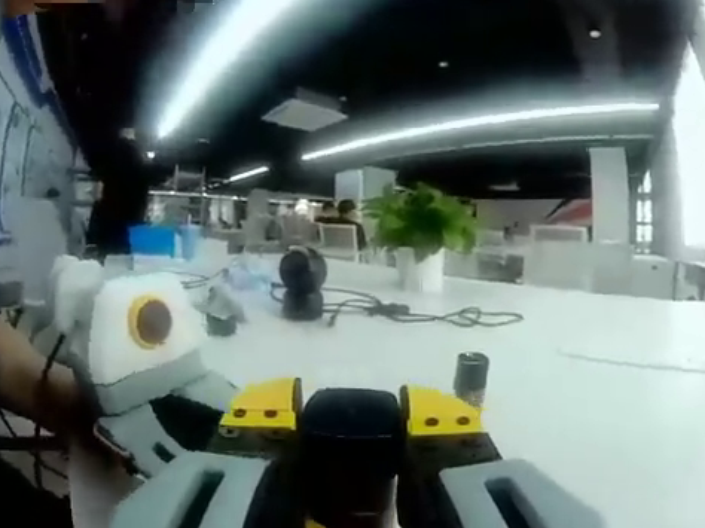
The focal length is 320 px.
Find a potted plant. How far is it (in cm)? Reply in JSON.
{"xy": [420, 222], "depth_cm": 83.6}
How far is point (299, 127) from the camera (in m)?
4.105
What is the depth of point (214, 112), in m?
3.813
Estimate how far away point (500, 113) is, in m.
3.301
